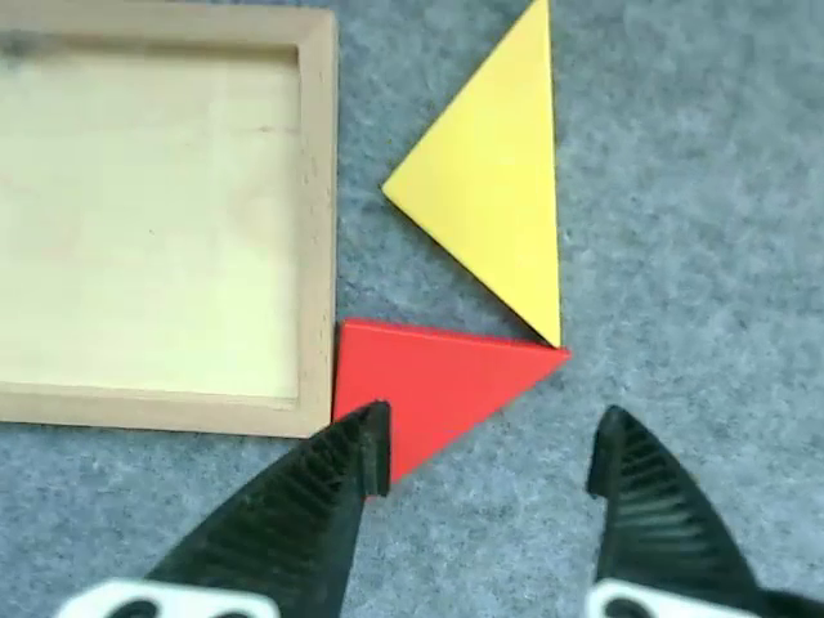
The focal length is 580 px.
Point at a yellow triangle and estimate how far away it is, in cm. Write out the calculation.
Location: (477, 180)
Opposite edges: (389, 178), (553, 172)
Apparent span = √((553 - 389)² + (178 - 172)²) = 164 px
Real span ≈ 4.7 cm
Depth = focal length × real span / apparent span = 580 × 4.7 / 164 = 16.6 cm
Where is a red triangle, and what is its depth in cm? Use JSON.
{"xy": [444, 380], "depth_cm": 17.6}
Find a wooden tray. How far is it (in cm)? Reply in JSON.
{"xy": [170, 128], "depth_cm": 17.1}
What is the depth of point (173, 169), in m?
0.173
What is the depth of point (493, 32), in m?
0.166
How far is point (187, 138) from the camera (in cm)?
17.1
